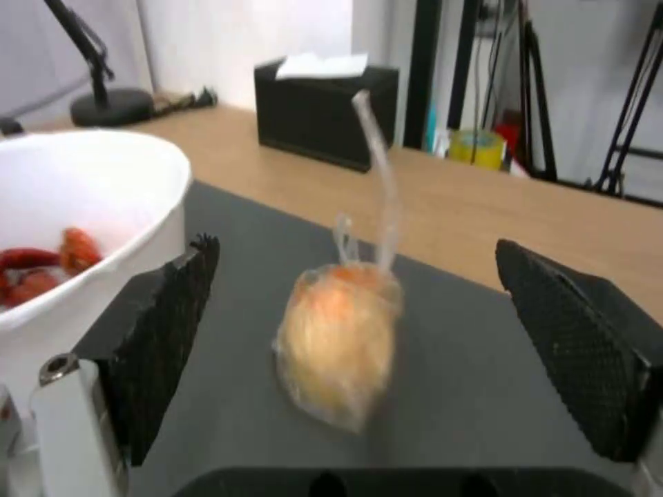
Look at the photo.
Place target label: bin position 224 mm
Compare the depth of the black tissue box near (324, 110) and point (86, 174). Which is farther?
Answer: The black tissue box near (324, 110)
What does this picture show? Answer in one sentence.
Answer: A robot gripper's two dark jaws are open on either side of a clear plastic bag with something orange and yellowish inside, on a dark grey surface.
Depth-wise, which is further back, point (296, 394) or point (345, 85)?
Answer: Point (345, 85)
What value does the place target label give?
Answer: 224 mm
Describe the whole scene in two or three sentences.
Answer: A tied plastic bag sits on a dark grey mat on a wooden table, between two black gripper jaws. On the left is a white container with red items in it, and behind it is the black base of what looks like a lamp. Farther back are a black box with white paper on top, a yellow roll-like object and some black stands or frames.
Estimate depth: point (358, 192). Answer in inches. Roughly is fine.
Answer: 18 inches
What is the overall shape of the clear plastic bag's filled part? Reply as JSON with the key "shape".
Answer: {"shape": "rounded"}
